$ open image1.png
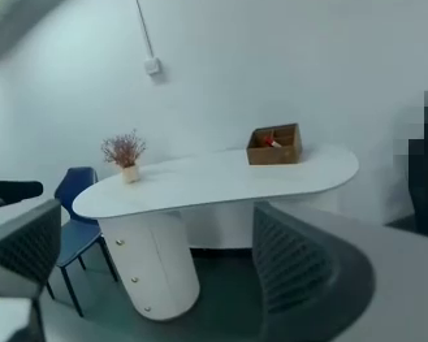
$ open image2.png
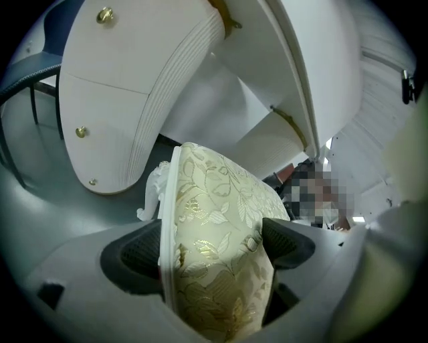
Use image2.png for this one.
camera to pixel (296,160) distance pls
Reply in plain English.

Pixel (296,160) has a depth from the camera of 1.446 m.

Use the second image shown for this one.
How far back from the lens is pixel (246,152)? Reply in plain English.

Pixel (246,152) lies at roughly 0.518 m from the camera.

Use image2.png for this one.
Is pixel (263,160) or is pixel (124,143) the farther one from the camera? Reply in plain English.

Between pixel (124,143) and pixel (263,160), the one that lies farther from the camera is pixel (263,160).

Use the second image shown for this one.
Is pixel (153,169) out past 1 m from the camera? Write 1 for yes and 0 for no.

0

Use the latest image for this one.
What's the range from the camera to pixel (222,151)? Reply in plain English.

The photo places pixel (222,151) at a depth of 0.968 m.

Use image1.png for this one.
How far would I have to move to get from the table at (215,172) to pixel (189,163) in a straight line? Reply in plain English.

The vector from the table at (215,172) to pixel (189,163) has a length of 0.250 m.

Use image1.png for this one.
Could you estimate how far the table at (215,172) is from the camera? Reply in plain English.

Along the camera's viewing axis, the table at (215,172) is 0.914 m out.

